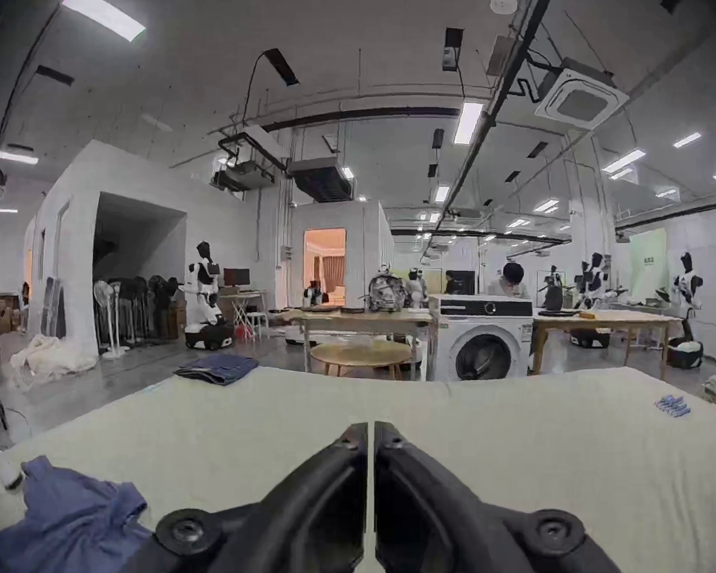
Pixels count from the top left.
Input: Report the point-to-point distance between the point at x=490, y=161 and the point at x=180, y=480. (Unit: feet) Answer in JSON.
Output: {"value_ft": 32.1}
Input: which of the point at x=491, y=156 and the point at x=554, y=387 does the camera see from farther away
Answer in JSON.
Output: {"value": "point at x=491, y=156"}
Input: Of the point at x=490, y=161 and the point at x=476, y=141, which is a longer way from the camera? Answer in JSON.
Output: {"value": "point at x=490, y=161"}
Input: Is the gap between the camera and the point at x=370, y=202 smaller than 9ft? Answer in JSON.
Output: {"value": false}
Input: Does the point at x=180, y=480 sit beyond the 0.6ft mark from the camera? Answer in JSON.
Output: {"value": true}
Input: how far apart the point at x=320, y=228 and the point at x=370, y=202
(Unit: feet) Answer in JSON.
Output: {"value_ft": 4.8}
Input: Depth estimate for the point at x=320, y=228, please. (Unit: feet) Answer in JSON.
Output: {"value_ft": 22.2}
